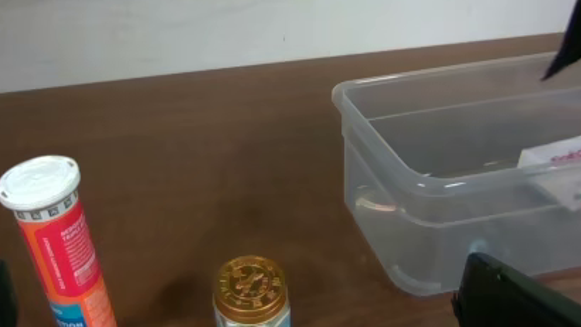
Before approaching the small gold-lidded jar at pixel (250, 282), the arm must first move 0.6 centimetres right and 11.5 centimetres down.
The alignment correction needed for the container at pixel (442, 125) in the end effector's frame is 16.5 centimetres right and 9.7 centimetres down.
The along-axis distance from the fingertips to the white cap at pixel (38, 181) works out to 9.4 centimetres.
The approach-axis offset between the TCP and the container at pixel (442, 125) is 26.3 centimetres.
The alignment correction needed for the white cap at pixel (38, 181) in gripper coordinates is 8.6 centimetres left and 3.9 centimetres down.
